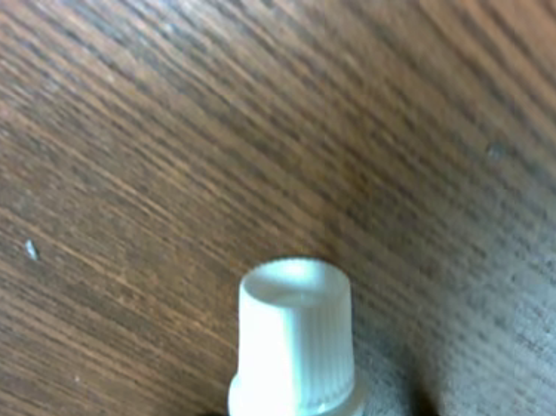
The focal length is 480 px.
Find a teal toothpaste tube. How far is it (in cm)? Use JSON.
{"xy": [297, 390], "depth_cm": 6.7}
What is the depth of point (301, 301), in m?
0.065
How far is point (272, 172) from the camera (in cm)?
7.2
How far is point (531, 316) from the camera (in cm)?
8.4
